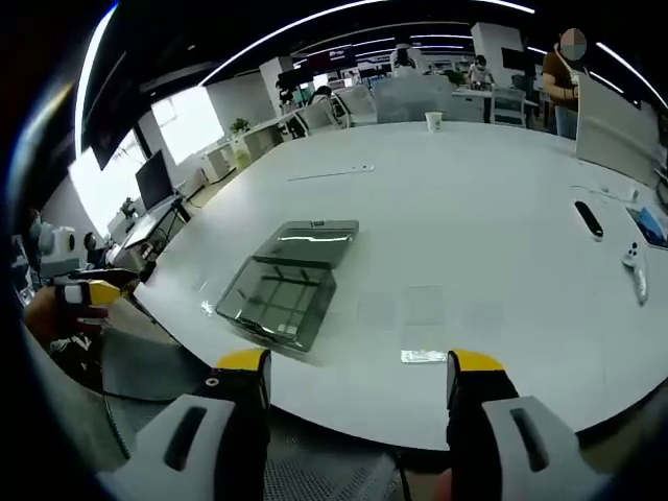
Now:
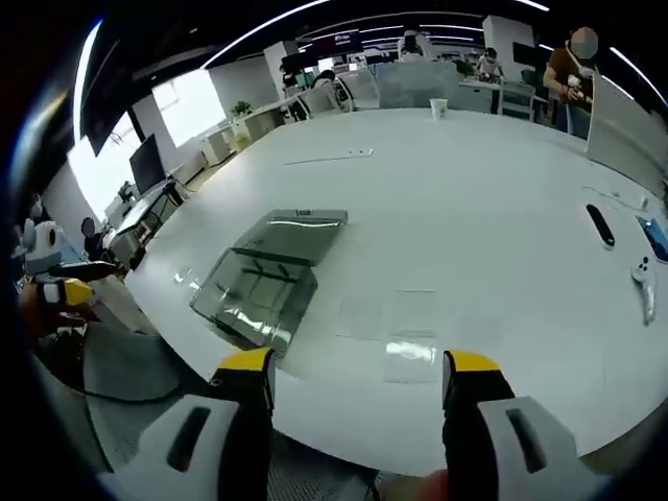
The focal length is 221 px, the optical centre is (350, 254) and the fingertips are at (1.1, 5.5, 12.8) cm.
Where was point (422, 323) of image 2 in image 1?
[431, 316]
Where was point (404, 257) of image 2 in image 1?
[412, 259]
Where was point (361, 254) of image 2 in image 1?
[374, 258]
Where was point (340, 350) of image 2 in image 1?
[360, 342]
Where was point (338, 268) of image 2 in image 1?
[354, 271]
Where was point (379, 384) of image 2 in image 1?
[396, 370]
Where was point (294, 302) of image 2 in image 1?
[318, 302]
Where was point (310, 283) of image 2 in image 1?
[329, 285]
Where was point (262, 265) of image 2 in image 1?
[283, 271]
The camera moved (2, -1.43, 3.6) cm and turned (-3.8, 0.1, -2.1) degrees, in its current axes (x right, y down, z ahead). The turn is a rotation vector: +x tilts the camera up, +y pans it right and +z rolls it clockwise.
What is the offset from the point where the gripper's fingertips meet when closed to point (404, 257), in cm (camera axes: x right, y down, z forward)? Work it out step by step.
Same point in image 1: (412, 259)
Lens distortion: small
Corrected for the turn = (412, 259) rotated by (3.8, -0.1, 2.1) degrees = (412, 247)
Shift in y = 247 - 257 = -10 px
Pixels from centre = 247 - 254 = -7 px
Depth = (focal length × move down - pixels from centre × move ahead) / shift = (221 × (-1.43) - (-7) × 3.6) / (-10) = (-316.03 - (-25.2)) / (-10) = -290.83 / (-10) = 29.1 cm
Right of the camera = (x - centre x) × depth / focal length = (404 - 350) × 29.1 / 221 = 7.1 cm
Down from the camera = (y - centre y) × depth / focal length = (257 - 254) × 29.1 / 221 = 0.4 cm
Offset = (right, down, depth) - fingertips = (7.1, 0.4, 29.1) - (1.1, 5.5, 12.8) = (6.0, -5.1, 16.3) cm
Between the fingers? no
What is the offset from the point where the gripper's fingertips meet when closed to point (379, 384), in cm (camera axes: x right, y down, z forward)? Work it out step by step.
Same point in image 1: (396, 370)
Lens distortion: too large to triangulate
Estimated depth ≈ 18.9 cm
Right of the camera ≈ 2.8 cm
Down from the camera ≈ 12.9 cm
Offset = (right, down, depth) - fingertips = (2.8, 12.9, 18.9) - (1.1, 5.5, 12.8) = (1.7, 7.4, 6.1) cm
Between the fingers? no
